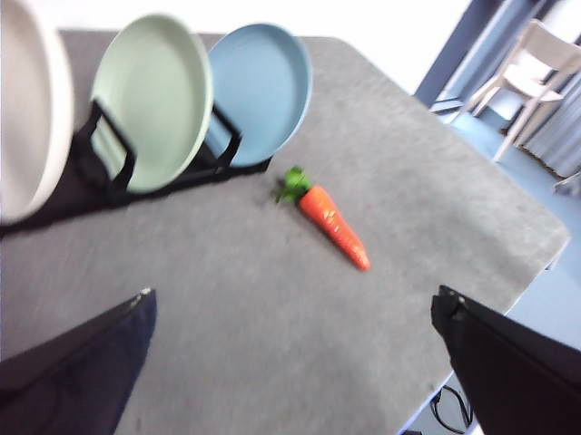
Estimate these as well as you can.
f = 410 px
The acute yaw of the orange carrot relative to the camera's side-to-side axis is 40°.
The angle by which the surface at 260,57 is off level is 58°.
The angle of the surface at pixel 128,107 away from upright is 29°.
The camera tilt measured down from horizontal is 43°.
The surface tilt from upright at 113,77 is 25°.
